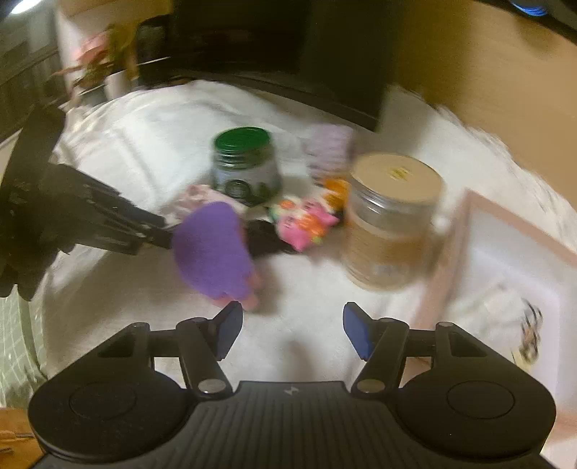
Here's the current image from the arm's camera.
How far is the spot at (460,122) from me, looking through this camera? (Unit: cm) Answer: Depth: 29.3 centimeters.
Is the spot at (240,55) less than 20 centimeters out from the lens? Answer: no
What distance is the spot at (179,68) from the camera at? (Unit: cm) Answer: 61.8 centimeters or so.
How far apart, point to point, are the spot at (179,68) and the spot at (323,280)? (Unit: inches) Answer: Just about 29.6 inches.
